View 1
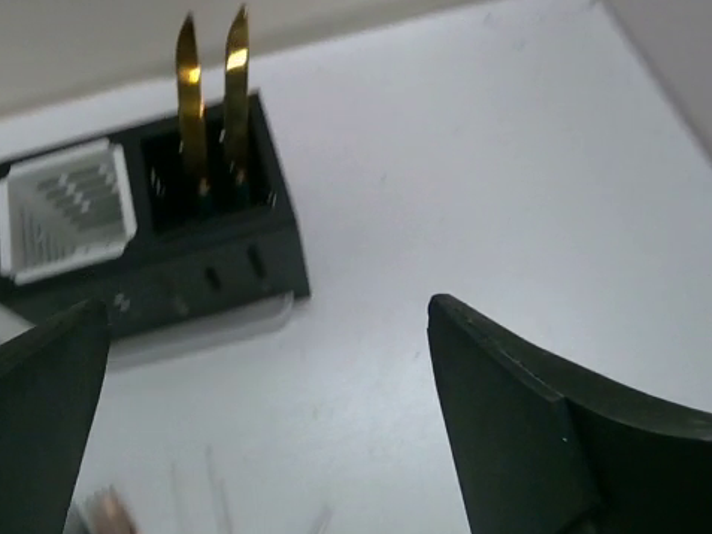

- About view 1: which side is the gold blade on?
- left
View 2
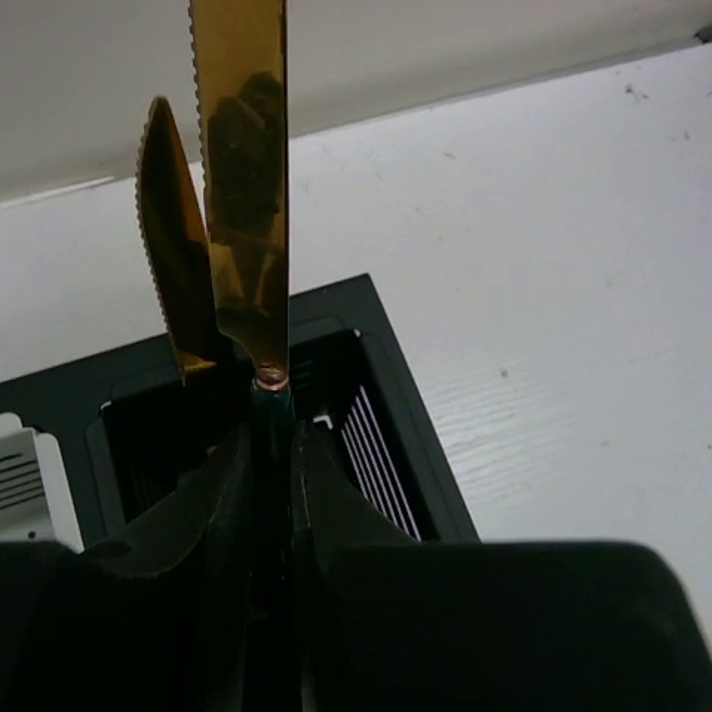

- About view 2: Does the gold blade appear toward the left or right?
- left
